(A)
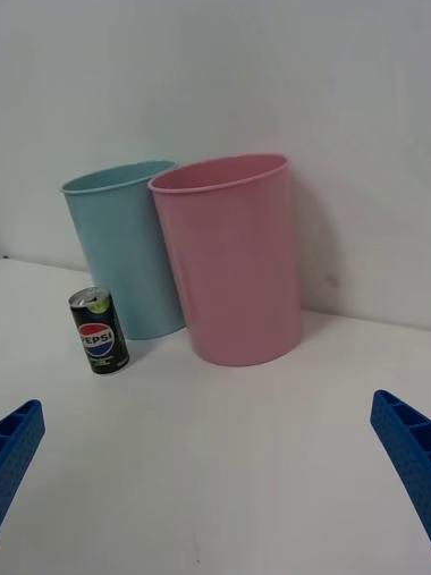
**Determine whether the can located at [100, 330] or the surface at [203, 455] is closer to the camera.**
the surface at [203, 455]

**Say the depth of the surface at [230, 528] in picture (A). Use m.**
0.35 m

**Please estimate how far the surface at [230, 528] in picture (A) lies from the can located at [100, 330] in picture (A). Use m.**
0.28 m

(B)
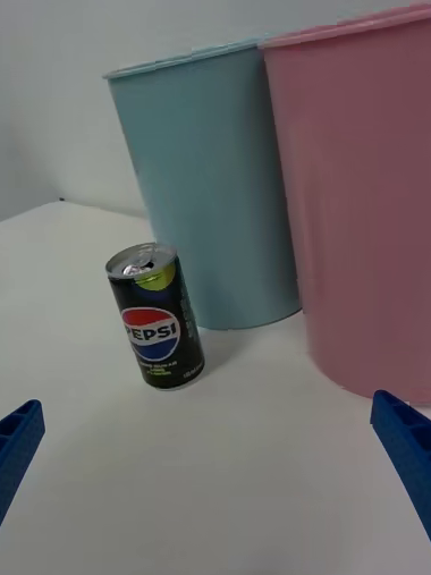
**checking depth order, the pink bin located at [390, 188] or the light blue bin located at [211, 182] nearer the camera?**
the pink bin

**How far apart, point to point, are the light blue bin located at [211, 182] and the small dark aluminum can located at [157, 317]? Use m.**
0.11 m

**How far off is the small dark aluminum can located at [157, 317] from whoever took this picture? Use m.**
0.31 m

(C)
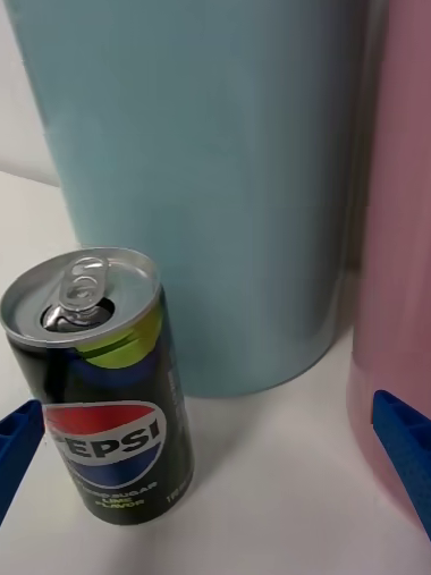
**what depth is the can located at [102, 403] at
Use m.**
0.14 m

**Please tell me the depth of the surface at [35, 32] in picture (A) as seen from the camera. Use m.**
0.71 m

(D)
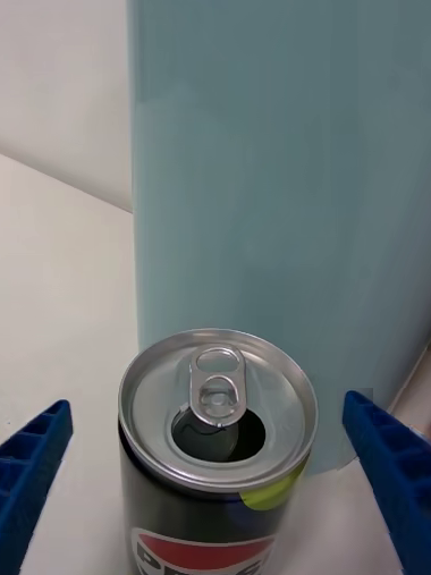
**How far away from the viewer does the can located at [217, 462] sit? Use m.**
0.10 m

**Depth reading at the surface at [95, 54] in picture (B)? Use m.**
0.61 m

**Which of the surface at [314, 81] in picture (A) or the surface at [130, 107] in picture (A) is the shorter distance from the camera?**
the surface at [314, 81] in picture (A)

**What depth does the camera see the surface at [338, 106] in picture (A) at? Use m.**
0.49 m

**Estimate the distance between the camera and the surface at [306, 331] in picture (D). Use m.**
0.16 m

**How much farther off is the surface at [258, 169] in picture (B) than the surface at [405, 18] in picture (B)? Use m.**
0.16 m

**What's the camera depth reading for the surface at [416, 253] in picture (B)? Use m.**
0.23 m

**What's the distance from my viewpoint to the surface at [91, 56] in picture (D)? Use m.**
0.37 m

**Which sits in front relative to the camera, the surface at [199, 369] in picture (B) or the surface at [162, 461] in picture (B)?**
the surface at [162, 461] in picture (B)

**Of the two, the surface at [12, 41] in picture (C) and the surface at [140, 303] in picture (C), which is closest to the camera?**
the surface at [140, 303] in picture (C)

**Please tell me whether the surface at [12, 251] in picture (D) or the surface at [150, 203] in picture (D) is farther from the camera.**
the surface at [12, 251] in picture (D)

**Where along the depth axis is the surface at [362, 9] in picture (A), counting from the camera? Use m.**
0.44 m

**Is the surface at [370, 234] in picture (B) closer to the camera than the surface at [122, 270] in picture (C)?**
no

